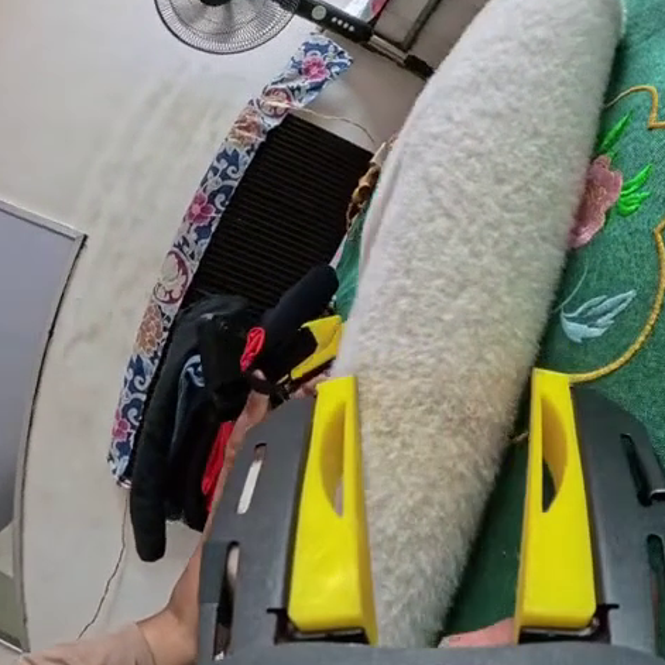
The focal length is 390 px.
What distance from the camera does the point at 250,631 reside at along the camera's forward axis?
2.21 inches

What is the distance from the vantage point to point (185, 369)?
0.69 metres

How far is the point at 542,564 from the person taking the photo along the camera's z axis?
0.05m

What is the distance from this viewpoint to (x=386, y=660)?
0.139 ft
